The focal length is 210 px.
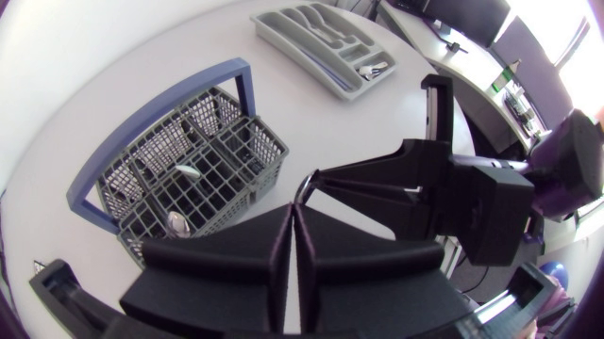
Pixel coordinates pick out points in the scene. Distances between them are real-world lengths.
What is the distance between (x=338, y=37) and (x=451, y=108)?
1.825 ft

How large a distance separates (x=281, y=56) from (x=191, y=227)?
1.490ft

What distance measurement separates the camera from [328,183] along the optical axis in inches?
5.81

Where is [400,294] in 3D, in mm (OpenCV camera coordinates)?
(22, 29, 33)

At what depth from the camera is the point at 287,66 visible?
487mm

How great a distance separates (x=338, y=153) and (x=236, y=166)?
0.731 ft

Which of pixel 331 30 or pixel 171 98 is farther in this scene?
pixel 331 30

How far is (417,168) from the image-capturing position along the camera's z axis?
11.5cm

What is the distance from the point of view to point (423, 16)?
95.0cm

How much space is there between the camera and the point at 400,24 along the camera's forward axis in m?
0.815

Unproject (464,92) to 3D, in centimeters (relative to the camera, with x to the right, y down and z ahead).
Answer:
(161.1, -57.3, 147.2)

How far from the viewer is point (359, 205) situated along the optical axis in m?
0.135

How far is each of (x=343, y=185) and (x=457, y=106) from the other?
2.345ft

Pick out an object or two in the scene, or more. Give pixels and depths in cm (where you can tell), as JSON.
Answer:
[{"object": "basket", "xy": [142, 161], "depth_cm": 21.1}, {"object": "tray", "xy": [282, 34]}]

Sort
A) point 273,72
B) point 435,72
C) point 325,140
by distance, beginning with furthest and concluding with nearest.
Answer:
1. point 435,72
2. point 273,72
3. point 325,140

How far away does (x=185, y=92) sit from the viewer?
0.473 feet

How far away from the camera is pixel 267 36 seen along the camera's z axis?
1.633ft

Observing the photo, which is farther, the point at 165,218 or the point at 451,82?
the point at 165,218
